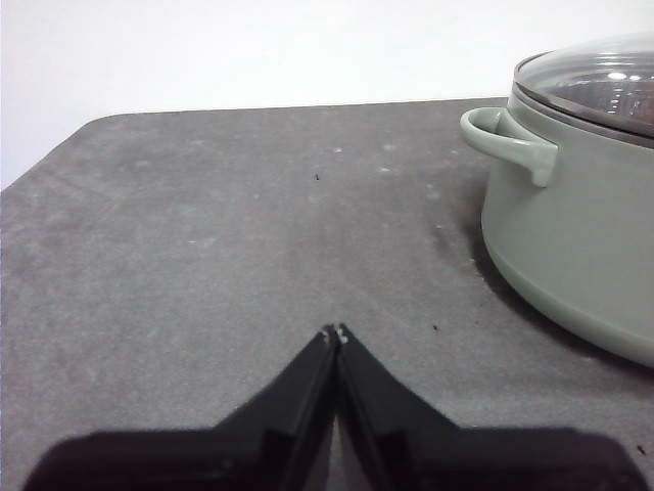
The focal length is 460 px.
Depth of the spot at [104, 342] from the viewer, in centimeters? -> 30 centimeters
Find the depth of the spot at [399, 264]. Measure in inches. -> 14 inches
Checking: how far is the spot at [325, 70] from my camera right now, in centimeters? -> 73 centimeters
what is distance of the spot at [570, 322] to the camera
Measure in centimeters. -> 27 centimeters
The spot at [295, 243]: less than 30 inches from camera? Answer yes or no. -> Yes
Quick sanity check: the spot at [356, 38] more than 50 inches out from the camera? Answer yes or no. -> No
